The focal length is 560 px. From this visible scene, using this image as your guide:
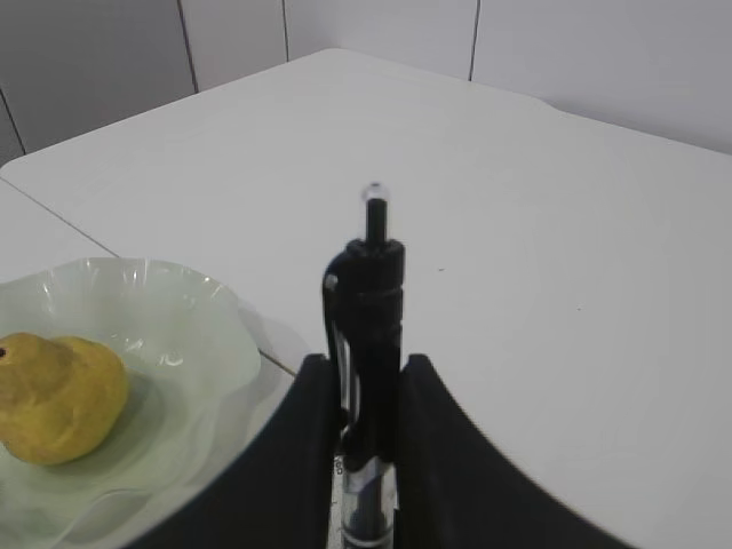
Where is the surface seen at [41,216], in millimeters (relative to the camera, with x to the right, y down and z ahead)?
(-333, -37, 578)

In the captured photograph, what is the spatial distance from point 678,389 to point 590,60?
0.532 meters

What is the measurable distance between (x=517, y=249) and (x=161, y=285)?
1.030ft

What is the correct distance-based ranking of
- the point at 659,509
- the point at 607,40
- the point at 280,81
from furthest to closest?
the point at 280,81 > the point at 607,40 > the point at 659,509

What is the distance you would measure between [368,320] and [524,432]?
0.294m

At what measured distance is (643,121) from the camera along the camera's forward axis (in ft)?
2.512

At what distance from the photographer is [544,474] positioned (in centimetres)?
33.8

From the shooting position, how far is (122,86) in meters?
1.261

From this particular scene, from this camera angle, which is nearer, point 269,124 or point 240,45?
point 269,124

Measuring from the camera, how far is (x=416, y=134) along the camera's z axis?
0.737 meters

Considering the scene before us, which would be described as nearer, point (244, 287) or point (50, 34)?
point (244, 287)

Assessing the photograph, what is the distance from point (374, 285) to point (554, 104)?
0.816 metres

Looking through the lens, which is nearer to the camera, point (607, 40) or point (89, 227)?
point (89, 227)

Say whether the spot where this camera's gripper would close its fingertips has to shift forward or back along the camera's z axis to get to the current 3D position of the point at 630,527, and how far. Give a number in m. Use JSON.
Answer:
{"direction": "forward", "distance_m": 0.190}

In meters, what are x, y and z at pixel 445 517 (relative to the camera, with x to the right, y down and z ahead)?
(0.009, 0.030, 0.065)

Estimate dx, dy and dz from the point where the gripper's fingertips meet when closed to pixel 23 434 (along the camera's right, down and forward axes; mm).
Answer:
(-188, 74, 190)

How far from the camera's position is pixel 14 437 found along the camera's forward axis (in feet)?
1.023

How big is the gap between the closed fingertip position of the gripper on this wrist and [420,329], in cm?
32.3

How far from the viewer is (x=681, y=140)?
747mm

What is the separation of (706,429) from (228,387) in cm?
30.5

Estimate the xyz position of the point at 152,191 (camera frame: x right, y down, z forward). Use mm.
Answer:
(-236, -67, 618)

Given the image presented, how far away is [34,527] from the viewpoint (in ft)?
1.000

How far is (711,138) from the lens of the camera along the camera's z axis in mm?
721

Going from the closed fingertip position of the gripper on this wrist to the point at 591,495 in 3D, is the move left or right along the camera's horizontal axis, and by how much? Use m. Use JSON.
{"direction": "right", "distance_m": 0.130}

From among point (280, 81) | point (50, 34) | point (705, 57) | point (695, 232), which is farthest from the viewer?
point (50, 34)

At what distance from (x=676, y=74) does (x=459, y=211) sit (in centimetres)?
37.0

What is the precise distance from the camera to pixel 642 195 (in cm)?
60.7
